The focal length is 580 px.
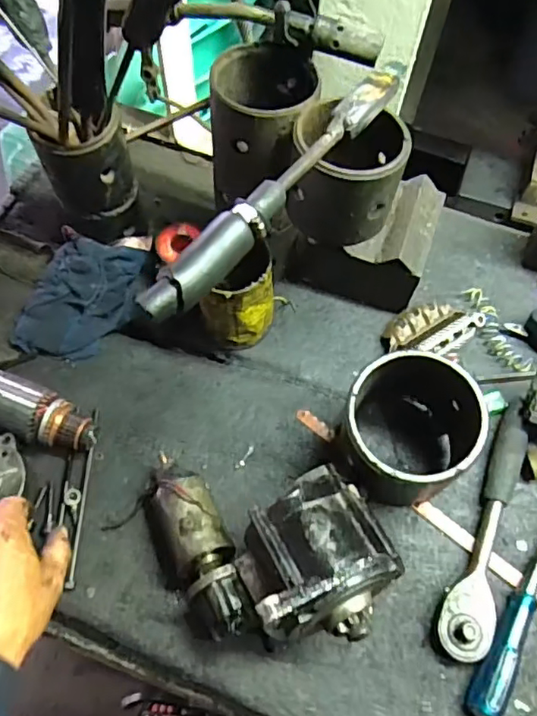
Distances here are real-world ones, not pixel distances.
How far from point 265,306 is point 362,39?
9.44 inches

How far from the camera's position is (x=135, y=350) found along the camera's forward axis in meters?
0.61

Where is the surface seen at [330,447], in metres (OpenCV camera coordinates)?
(0.060, 0.086, 0.560)

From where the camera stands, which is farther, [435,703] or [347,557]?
[435,703]

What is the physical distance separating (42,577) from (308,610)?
199mm

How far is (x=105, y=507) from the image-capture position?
0.53 metres

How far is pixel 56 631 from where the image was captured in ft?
1.66

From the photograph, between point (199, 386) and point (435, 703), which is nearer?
point (435, 703)

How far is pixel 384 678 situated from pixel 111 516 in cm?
27.2

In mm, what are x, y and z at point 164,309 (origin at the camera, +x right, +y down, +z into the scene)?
(-64, -30, 355)

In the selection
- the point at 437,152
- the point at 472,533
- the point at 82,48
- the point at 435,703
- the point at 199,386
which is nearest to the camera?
the point at 82,48

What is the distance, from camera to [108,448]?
56.2 cm

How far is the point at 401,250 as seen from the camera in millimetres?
560

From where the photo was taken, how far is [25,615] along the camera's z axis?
40.5cm

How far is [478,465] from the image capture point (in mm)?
561

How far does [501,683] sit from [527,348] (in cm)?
32.2

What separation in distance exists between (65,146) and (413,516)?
450 millimetres

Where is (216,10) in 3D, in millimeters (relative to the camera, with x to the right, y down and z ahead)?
(-42, -282, 468)

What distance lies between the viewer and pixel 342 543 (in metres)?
0.43

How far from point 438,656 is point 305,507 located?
185 millimetres

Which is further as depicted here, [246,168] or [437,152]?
[437,152]

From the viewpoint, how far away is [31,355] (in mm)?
588

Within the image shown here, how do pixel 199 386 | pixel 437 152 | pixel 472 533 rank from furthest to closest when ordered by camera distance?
pixel 437 152
pixel 199 386
pixel 472 533
